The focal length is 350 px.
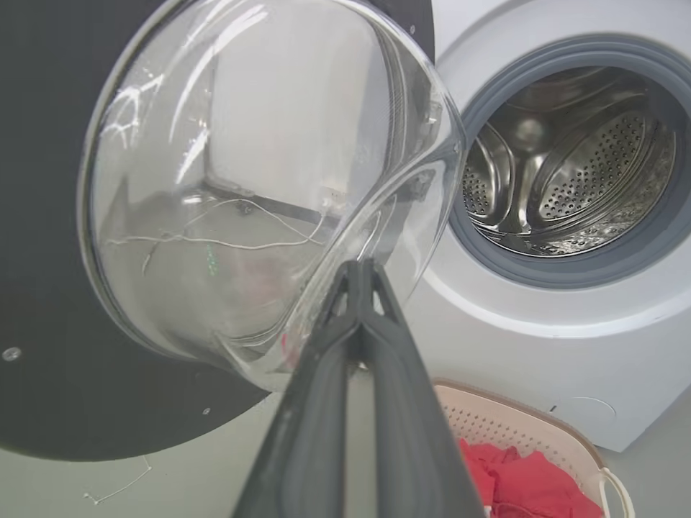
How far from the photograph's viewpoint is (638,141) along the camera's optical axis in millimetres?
712

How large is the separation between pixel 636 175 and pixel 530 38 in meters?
0.547

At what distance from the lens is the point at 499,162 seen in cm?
81.7

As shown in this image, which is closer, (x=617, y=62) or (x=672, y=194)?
(x=617, y=62)

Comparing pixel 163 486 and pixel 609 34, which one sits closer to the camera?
pixel 609 34

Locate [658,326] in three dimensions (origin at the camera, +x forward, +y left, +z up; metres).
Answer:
(0.488, -0.465, -0.102)

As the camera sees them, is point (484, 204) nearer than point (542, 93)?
No

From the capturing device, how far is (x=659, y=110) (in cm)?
40.0

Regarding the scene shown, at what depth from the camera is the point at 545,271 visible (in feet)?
1.737

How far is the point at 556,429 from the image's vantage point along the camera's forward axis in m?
0.531

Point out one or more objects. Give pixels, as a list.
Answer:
- bowl (231,179)

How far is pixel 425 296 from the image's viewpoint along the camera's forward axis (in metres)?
0.589

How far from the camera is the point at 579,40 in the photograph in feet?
1.257

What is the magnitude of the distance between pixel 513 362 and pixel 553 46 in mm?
487

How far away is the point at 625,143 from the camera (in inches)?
28.50

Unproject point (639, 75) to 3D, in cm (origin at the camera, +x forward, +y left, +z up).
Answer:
(38.6, -35.4, 22.1)

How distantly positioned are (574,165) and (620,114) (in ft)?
0.452

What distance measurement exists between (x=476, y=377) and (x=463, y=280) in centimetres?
20.1
